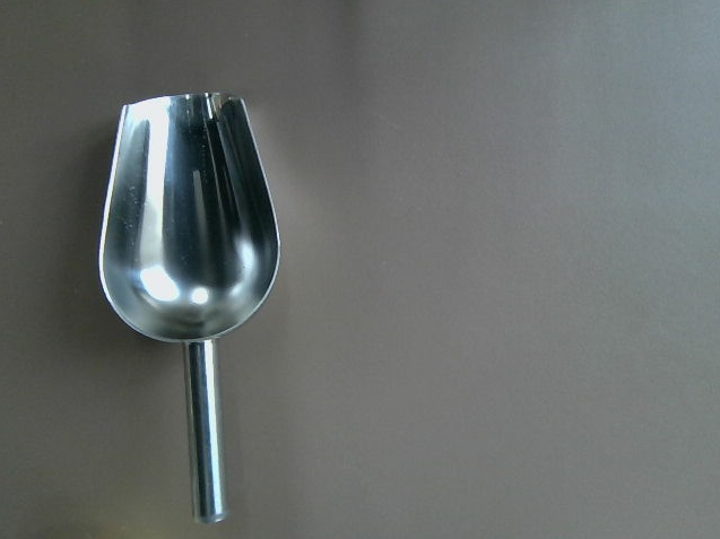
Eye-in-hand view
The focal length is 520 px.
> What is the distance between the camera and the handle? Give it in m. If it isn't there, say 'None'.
0.294
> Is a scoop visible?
yes
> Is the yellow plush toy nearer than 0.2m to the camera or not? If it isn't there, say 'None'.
None
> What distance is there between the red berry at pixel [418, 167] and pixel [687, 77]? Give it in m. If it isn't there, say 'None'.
None
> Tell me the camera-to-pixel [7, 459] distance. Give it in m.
0.326
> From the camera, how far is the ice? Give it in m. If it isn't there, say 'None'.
None
